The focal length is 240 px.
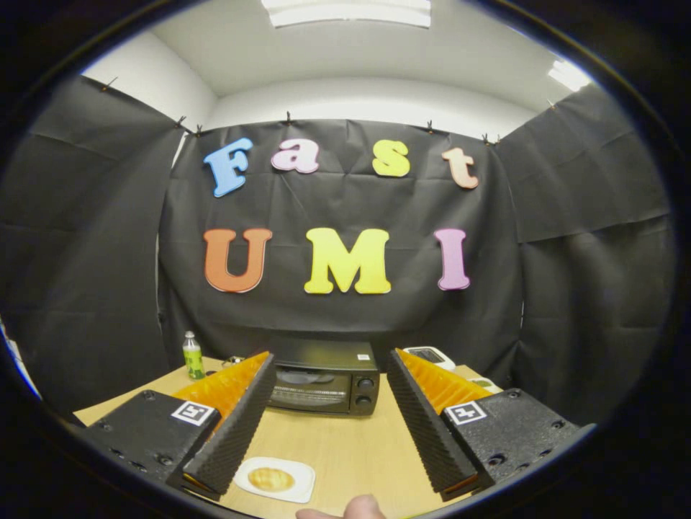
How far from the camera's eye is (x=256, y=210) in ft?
3.203

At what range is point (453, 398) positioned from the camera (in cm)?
7.8

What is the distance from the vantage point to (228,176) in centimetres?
99.9

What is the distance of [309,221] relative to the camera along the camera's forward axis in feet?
3.226

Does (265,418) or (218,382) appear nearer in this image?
(218,382)

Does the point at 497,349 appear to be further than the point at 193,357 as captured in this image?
Yes

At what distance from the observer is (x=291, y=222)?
97.6cm

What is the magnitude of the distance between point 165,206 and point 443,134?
1582 mm

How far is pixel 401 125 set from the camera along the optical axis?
3.678 feet

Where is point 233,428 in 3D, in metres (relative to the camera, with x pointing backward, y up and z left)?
(-0.058, -0.072, 0.041)

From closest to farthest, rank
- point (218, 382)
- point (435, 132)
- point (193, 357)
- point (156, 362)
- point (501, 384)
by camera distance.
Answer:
1. point (218, 382)
2. point (193, 357)
3. point (156, 362)
4. point (501, 384)
5. point (435, 132)

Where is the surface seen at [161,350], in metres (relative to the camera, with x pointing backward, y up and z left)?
(-0.757, -0.473, 0.843)

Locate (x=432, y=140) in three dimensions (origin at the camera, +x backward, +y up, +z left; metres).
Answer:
(-1.118, 0.783, -0.506)

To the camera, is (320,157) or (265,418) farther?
(320,157)

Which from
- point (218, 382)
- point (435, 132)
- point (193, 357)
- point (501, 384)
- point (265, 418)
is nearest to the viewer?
point (218, 382)

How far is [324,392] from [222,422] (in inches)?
20.04

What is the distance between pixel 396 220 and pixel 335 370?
2.509 ft

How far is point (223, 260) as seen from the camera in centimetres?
90.0

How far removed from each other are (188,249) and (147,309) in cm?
37.6

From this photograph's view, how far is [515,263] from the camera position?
95.5 cm

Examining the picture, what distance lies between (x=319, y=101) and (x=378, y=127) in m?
0.487

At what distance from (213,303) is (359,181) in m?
0.892

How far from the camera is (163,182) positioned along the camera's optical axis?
869mm
